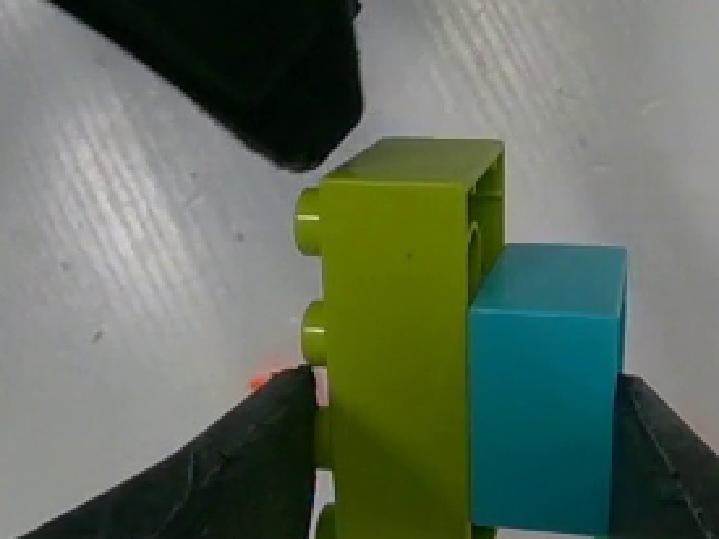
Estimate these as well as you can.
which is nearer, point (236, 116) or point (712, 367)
point (236, 116)
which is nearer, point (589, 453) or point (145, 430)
point (589, 453)
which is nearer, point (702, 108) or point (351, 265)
point (351, 265)
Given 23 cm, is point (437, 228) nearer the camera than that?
yes
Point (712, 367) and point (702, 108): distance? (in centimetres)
approximately 7.7 cm
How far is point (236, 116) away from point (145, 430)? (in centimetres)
approximately 20.2 cm
